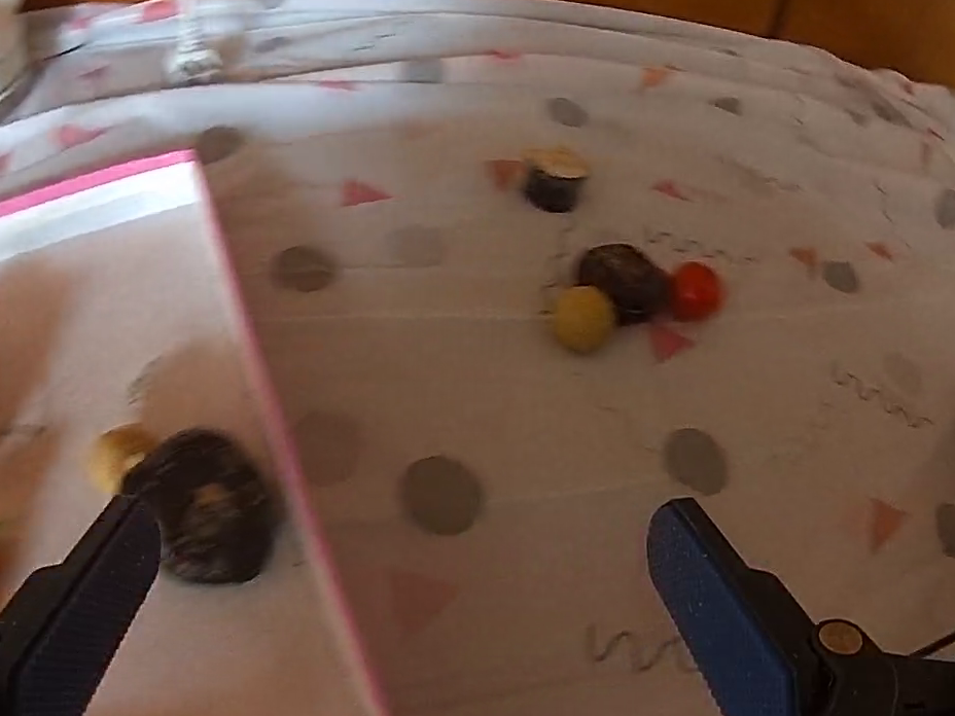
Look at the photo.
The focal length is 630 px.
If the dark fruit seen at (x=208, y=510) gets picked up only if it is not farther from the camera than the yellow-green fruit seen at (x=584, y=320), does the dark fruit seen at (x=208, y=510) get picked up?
Yes.

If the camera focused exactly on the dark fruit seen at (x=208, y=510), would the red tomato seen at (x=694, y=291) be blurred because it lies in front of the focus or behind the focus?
Behind the focus.

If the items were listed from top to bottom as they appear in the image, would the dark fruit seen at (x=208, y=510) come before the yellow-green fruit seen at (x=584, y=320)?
No.

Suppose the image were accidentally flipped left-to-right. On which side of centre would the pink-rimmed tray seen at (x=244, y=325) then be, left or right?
Right.

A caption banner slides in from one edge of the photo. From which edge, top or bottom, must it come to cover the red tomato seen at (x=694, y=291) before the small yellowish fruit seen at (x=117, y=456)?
Top.

